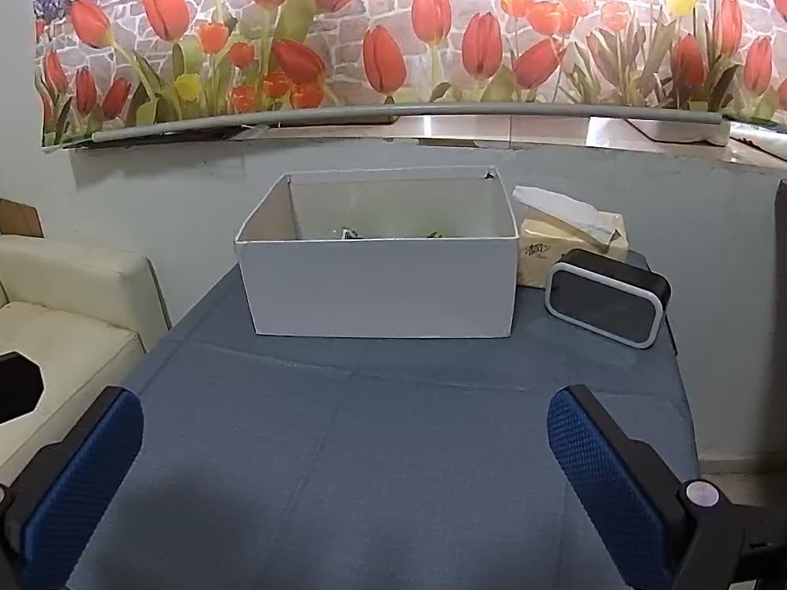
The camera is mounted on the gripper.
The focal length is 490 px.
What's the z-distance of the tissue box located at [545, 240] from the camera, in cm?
53.2 cm
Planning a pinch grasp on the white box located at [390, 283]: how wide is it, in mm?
280 mm
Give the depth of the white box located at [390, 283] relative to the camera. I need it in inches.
19.1 in
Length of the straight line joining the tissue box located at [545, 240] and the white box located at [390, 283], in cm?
19.9 cm
